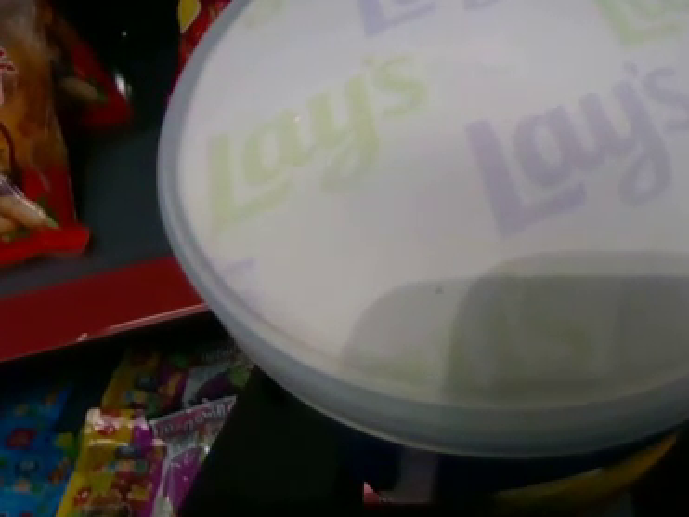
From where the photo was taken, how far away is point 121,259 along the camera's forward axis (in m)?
0.374

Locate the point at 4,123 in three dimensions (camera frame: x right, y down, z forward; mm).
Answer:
(-210, -85, 409)

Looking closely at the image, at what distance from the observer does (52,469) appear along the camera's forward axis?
0.809 metres

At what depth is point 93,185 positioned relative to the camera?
44.4 cm

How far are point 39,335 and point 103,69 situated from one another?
235 millimetres

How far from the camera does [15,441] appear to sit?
2.779ft

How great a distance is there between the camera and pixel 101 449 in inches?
31.13

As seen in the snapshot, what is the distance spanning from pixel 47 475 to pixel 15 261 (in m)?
0.512

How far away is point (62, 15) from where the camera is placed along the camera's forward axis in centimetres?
50.9

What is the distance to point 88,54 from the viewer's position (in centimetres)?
51.3

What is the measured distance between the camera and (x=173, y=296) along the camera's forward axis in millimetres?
368

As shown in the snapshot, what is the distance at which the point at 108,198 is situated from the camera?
0.426 m

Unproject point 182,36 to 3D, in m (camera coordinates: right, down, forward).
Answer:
(-0.121, -0.171, 0.478)

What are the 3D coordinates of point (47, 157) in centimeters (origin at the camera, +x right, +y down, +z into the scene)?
(-19.0, -6.6, 42.0)
